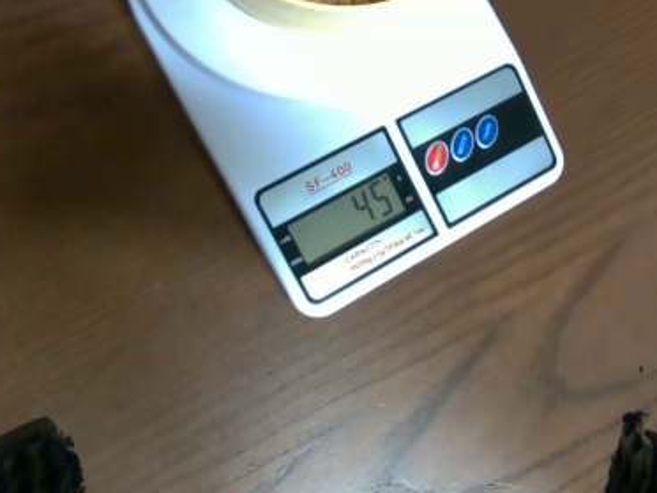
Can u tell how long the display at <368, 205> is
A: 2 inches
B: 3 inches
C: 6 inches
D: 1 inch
A
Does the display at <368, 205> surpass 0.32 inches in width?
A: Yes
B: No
A
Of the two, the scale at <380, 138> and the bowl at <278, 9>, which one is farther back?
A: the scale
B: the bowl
A
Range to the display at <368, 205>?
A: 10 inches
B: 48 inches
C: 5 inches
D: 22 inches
A
